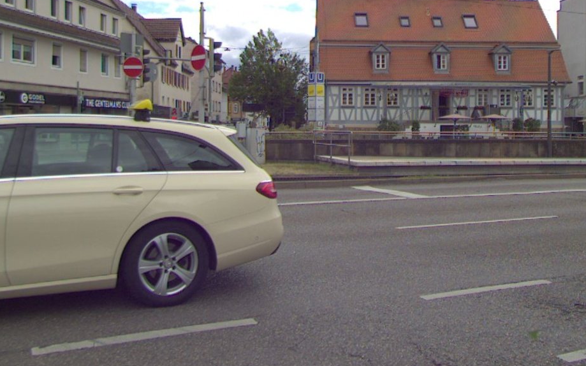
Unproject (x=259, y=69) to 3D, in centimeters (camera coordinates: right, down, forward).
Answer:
(-309, -1016, 5775)

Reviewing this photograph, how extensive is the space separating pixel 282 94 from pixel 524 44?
21.3 m

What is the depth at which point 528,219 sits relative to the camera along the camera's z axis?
928 cm

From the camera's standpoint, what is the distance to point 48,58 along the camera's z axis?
38.4 meters

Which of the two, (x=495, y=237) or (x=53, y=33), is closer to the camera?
(x=495, y=237)

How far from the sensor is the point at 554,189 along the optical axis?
13083mm

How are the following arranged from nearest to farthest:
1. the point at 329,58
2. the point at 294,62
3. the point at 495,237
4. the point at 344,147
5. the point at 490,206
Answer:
the point at 495,237 → the point at 490,206 → the point at 344,147 → the point at 329,58 → the point at 294,62

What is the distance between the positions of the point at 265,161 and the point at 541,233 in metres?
4.30

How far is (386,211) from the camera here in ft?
32.6

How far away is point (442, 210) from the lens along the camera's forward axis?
1005 centimetres

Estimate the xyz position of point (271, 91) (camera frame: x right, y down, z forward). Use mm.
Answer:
(-1938, -8010, 56888)

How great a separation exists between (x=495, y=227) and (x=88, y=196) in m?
5.72

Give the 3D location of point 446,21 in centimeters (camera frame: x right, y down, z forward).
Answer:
(1203, -1216, 4787)

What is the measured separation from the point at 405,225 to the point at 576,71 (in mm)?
55551

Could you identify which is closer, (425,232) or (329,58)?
(425,232)

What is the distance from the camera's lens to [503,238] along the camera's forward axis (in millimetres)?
7810

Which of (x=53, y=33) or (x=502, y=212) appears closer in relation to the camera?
(x=502, y=212)

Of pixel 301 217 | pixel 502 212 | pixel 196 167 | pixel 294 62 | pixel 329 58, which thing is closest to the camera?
pixel 196 167

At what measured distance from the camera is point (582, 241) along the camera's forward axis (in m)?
7.54

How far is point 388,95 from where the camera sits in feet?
149

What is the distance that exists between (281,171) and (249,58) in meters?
56.5

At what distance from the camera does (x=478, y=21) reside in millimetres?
47846

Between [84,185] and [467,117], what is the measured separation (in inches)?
1619
